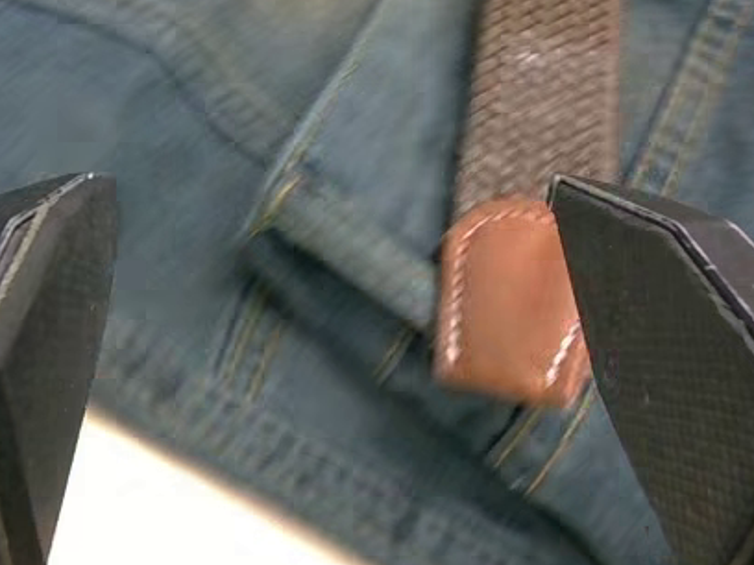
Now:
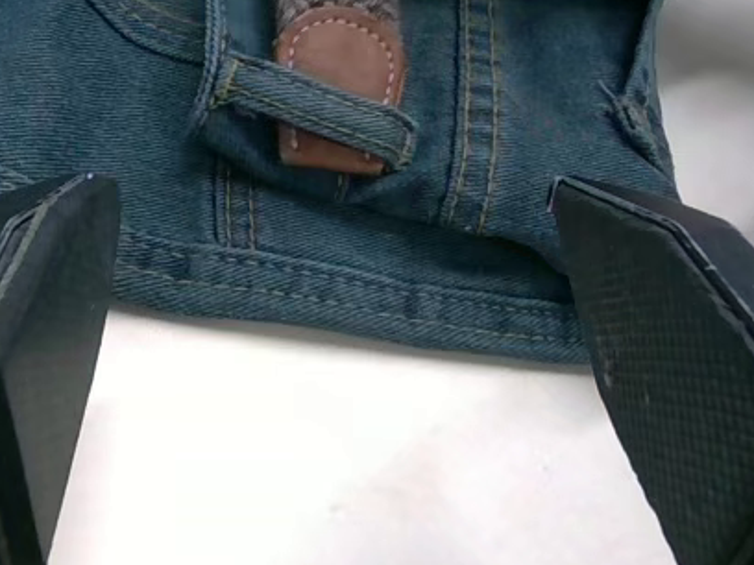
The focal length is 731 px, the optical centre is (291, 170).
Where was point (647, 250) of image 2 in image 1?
on the gripper
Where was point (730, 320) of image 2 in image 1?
on the gripper
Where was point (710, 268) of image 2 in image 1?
on the gripper
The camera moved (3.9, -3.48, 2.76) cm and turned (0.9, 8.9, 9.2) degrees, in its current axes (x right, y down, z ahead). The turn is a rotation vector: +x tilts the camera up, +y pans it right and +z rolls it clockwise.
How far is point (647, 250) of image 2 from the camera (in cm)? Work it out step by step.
In image 1: it moves with the camera, so can't triangulate
Depth by eye: about 7.7 cm
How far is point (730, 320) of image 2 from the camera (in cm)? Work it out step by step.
In image 1: it moves with the camera, so can't triangulate
Depth by eye: about 6.4 cm
